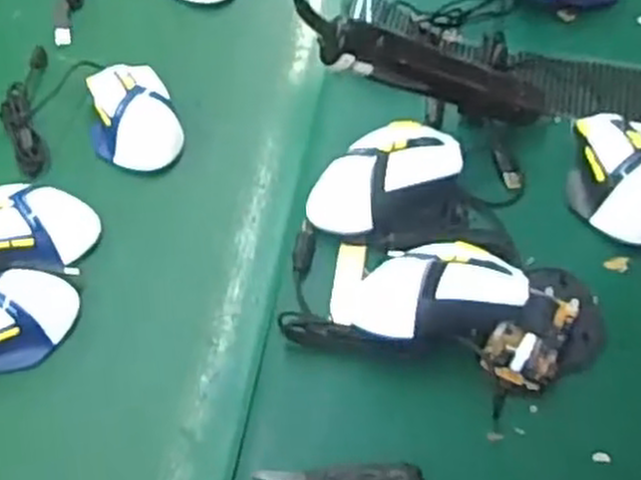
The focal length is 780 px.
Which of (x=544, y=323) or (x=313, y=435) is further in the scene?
(x=544, y=323)

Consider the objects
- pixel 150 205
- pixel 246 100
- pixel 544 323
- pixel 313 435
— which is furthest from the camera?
pixel 246 100

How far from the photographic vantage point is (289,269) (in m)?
0.600

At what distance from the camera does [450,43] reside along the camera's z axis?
0.762 metres

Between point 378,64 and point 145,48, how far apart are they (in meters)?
0.248

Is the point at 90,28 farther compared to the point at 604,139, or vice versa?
the point at 90,28

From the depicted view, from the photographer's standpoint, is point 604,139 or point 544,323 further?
point 604,139

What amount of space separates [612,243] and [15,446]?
1.528 feet

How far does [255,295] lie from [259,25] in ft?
1.073

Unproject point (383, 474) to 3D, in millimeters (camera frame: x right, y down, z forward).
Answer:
(39, 147, 488)

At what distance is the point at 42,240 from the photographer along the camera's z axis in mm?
585

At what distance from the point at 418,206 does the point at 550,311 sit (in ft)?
0.397

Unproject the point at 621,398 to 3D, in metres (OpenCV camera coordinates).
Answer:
(0.199, 0.108, 0.554)

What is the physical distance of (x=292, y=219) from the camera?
24.68 inches

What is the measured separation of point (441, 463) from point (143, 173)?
34.2cm

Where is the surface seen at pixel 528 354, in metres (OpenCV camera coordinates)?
(0.136, 0.077, 0.542)

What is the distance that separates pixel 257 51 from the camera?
77.4 centimetres

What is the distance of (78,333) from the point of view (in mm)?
567

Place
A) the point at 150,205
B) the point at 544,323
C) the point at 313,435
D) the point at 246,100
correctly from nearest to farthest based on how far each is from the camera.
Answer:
1. the point at 313,435
2. the point at 544,323
3. the point at 150,205
4. the point at 246,100

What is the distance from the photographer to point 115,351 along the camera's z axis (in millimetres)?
563

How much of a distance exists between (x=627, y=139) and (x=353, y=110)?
216 millimetres

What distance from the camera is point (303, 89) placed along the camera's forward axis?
29.04 inches

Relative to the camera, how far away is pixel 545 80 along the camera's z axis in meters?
0.747
